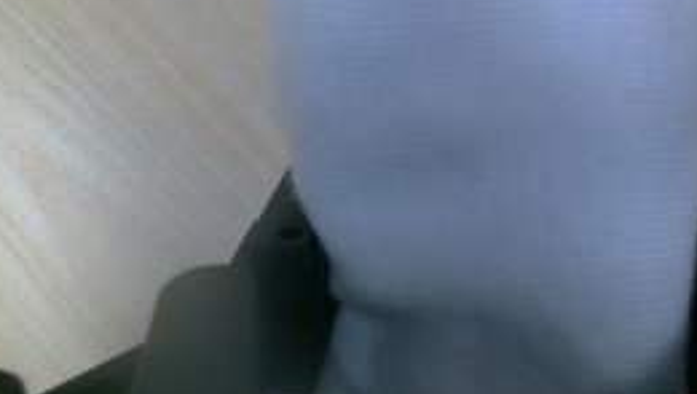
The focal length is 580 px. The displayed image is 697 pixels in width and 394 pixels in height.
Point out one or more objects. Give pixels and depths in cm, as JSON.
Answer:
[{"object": "rolled-up white sock", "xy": [497, 162], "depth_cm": 6.9}]

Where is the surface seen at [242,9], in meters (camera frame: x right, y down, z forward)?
(-0.019, -0.034, 0.106)

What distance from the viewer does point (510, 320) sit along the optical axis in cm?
7.1

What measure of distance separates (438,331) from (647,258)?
0.03 metres

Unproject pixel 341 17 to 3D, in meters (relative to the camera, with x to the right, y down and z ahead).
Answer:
(-0.001, -0.022, 0.070)

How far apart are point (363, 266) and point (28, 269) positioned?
8.0cm

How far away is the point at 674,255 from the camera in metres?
0.07

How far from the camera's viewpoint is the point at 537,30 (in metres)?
0.06

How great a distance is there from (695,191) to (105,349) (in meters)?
0.11

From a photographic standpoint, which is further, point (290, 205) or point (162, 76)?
point (162, 76)

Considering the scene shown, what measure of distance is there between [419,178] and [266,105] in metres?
0.05

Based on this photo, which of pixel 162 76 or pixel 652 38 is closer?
pixel 652 38

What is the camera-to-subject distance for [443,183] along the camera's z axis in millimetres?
71

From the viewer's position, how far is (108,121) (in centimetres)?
11.4

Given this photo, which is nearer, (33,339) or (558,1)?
(558,1)

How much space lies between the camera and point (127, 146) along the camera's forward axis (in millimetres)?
115

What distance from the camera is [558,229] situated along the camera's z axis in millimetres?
68

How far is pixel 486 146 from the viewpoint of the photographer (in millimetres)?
69
